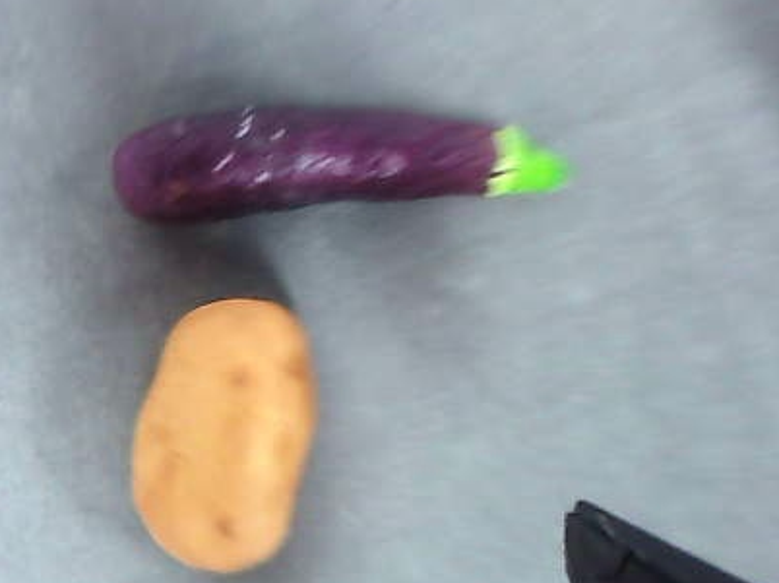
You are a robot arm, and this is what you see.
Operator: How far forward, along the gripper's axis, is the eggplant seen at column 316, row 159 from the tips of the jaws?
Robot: About 207 millimetres.
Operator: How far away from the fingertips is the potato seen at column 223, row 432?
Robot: About 149 millimetres.
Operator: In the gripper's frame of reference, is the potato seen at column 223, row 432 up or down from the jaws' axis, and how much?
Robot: 49 millimetres down.
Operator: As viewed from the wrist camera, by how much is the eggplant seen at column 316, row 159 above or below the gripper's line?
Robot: 28 millimetres up.
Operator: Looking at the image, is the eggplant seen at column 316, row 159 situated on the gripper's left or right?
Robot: Right.
